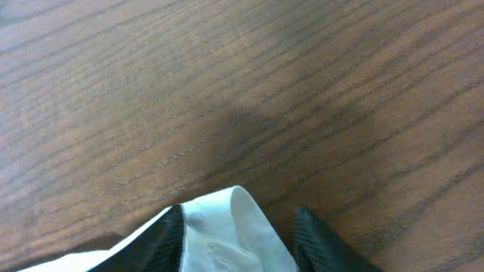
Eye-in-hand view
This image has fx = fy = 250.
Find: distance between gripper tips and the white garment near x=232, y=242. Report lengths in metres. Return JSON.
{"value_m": 0.007}
